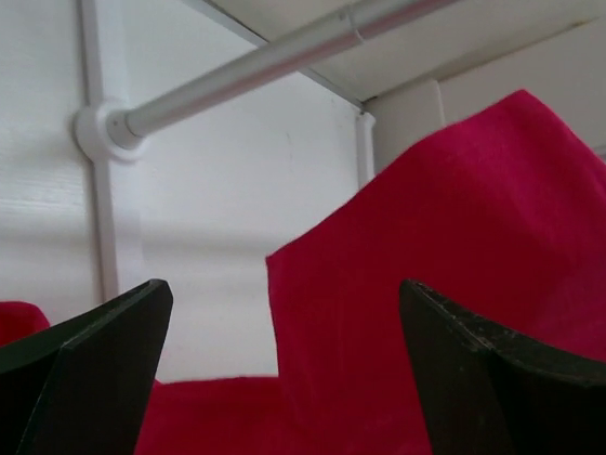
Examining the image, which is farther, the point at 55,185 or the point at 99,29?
the point at 99,29

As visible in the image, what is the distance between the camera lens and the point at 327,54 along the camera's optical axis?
0.870ft

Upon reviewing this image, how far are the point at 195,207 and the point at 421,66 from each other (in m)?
0.56

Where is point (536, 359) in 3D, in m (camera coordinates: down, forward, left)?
(0.023, 0.075, -0.042)

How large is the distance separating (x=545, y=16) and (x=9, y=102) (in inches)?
30.86

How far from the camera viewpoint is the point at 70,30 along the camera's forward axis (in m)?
0.37

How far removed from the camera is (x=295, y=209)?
2.028 ft

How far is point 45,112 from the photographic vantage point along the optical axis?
342 millimetres

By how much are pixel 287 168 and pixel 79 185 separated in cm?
31.4

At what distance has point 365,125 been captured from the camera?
0.83m

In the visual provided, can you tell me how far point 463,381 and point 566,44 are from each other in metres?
0.83

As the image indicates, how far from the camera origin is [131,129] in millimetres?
352

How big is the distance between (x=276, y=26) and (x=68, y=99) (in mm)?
361

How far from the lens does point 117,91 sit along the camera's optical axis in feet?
1.25

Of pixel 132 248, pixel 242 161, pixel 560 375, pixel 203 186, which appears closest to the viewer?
pixel 560 375

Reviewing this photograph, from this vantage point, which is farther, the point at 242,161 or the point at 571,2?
the point at 571,2

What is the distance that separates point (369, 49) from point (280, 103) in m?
0.21

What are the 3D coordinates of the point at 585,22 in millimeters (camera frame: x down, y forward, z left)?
(-341, 712, -470)

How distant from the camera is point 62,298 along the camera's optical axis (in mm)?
330

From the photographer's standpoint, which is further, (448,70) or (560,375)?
(448,70)

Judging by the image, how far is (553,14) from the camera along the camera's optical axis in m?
0.71

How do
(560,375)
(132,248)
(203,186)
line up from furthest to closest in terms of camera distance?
1. (203,186)
2. (132,248)
3. (560,375)

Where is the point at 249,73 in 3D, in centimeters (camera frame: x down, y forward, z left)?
(-10.3, 28.6, 3.6)
